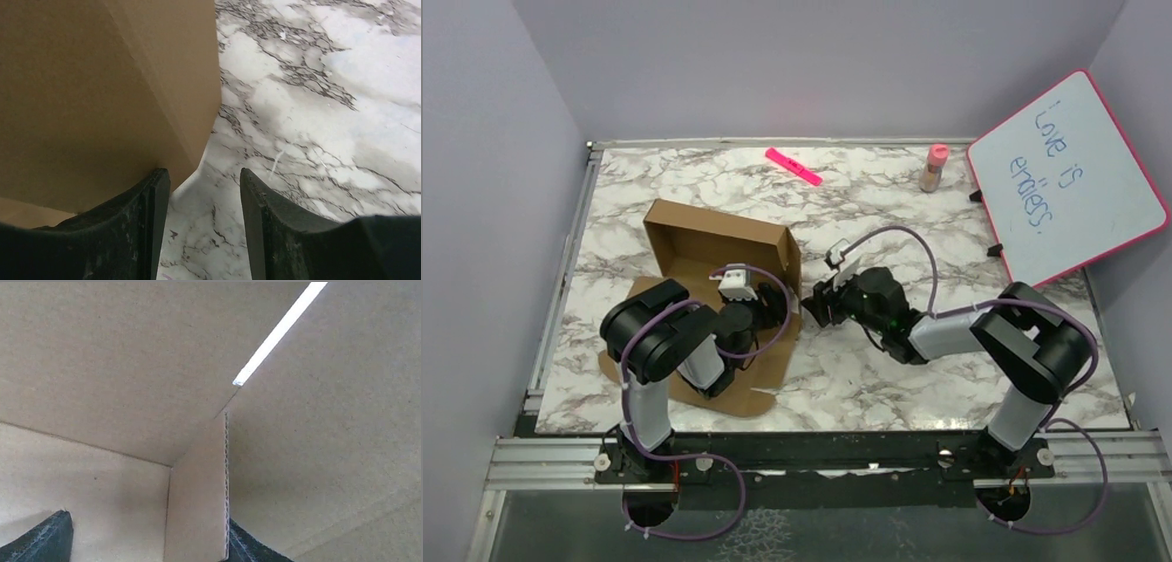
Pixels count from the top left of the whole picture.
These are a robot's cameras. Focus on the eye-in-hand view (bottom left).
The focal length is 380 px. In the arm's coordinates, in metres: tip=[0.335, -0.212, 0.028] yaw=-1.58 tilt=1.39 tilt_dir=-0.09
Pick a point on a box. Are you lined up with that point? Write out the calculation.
Box: pixel (2, 355)
Where the gripper would land, going straight down: (125, 533)
Error right in the image ~ -0.059 m
Error up in the image ~ 0.039 m
Image right, in the arm's axes = (cos(yaw), sin(yaw)) = (cos(-1.58), sin(-1.58)) = (-0.009, -1.000)
Image up, in the arm's axes = (-sin(yaw), cos(yaw)) = (1.000, -0.009)
Move = error right * image right + error up * image up = -0.059 * (-0.009, -1.000) + 0.039 * (1.000, -0.009) = (0.040, 0.059) m
Goal = tip + move = (0.335, -0.212) + (0.040, 0.059) = (0.375, -0.153) m
Length of the move = sqrt(0.040**2 + 0.059**2) = 0.071 m
Lined up (within 0.02 m)? 0.071 >= 0.02, so no
